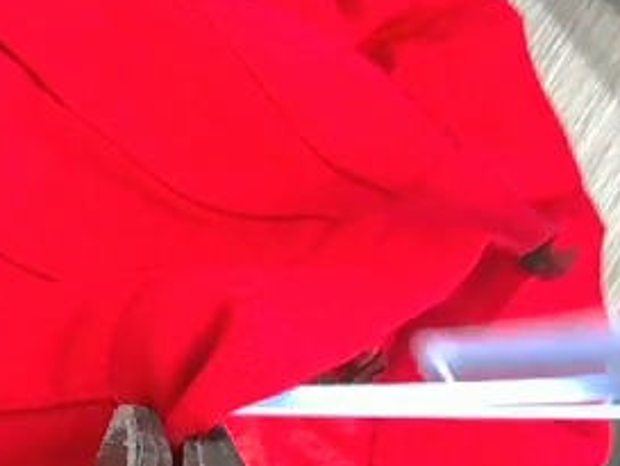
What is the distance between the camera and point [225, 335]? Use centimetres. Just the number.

15.1

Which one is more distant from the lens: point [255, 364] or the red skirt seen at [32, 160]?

red skirt seen at [32, 160]

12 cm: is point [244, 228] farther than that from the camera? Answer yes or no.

Yes

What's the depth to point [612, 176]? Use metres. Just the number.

0.456

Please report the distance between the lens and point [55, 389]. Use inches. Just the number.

8.5

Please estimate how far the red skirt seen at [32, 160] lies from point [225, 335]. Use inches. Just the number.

4.7

